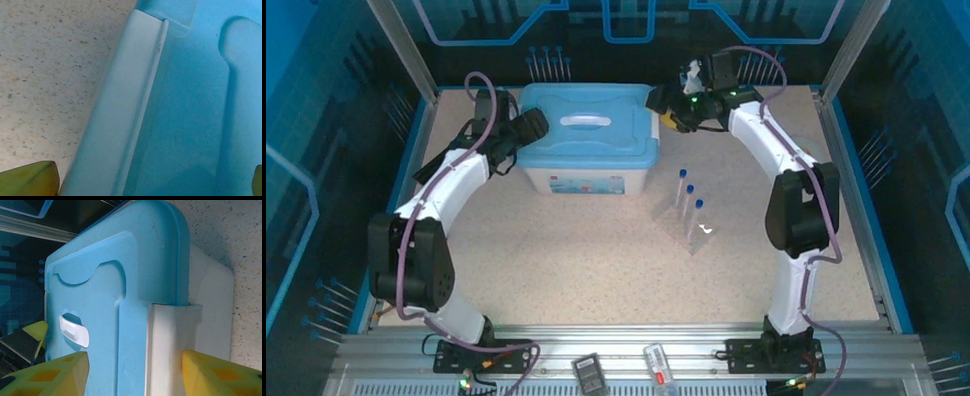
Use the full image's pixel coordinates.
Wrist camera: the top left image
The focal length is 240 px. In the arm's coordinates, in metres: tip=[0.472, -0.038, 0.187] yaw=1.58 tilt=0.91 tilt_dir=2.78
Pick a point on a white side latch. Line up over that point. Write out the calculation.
White side latch: at (128, 102)
Where the gripper would land: (155, 176)
Offset right in the image ≈ -0.015 m
Offset up in the image ≈ 0.025 m
Image right, in the arm's axes = (cos(yaw), sin(yaw)) = (cos(1.58), sin(1.58)) = (-0.009, 1.000)
Image up, in the arm's axes = (-sin(yaw), cos(yaw)) = (-1.000, -0.009)
Move = offset right * image right + offset up * image up = -0.015 * (-0.009, 1.000) + 0.025 * (-1.000, -0.009) = (-0.025, -0.015) m
Target = tip + move = (0.472, -0.038) + (-0.025, -0.015) = (0.447, -0.053) m
Length of the move = sqrt((-0.025)^2 + (-0.015)^2) = 0.029 m
Lined up before moving (within 0.02 m)? 0.029 >= 0.02, so no
